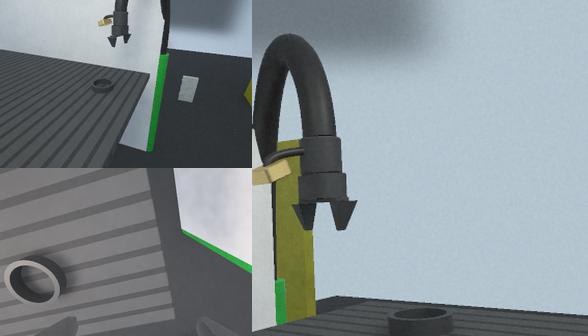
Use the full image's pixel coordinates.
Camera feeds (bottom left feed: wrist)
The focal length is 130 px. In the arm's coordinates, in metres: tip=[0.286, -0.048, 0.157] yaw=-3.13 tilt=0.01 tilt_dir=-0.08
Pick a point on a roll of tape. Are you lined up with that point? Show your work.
Roll of tape: at (25, 292)
Spot straight below the gripper: (138, 258)
Error right in the picture ≈ -0.214 m
Error up in the picture ≈ -0.066 m
Picture right, in the arm's axes = (cos(yaw), sin(yaw)) = (cos(-3.13), sin(-3.13)) = (-1.000, -0.012)
Picture up, in the arm's axes = (-sin(yaw), cos(yaw)) = (0.012, -1.000)
Move = error right × picture right + error up × picture up = -0.214 × (-1.000, -0.012) + (-0.066) × (0.012, -1.000) = (0.213, 0.069) m
New position = tip + move = (0.286, -0.048) + (0.213, 0.069) = (0.499, 0.021) m
Length of the move = √(0.213² + 0.069²) = 0.224 m
Lined up (within 0.02 m)? 0.224 ≥ 0.02, so no
